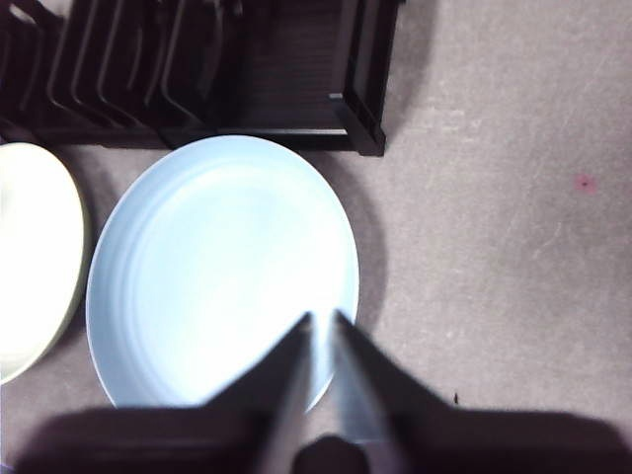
Operator: Distance from camera: which is greater, the surface at (267, 401) or the surface at (237, 21)? Answer in a sentence.
Robot: It's the surface at (237, 21).
Operator: Distance from camera: which is greater, the surface at (540, 212) or the blue plate near (222, 268)? Answer in a sentence.
Robot: It's the blue plate near (222, 268).
Operator: Distance from camera: which is greater, the surface at (107, 152) or the surface at (244, 374)? Answer in a sentence.
Robot: It's the surface at (107, 152).
Operator: Distance from camera: which is greater, the surface at (352, 24) or the surface at (155, 159)? Answer in a sentence.
Robot: It's the surface at (155, 159).
Operator: Distance, the surface at (237, 21) to the blue plate near (222, 268)? (in centimetres) Tell me briefly.
Robot: About 18.0 centimeters apart.
Operator: The surface at (244, 374) to the surface at (540, 212), how far? (in centimetres) Tell me briefly.
Robot: Close to 20.7 centimeters.
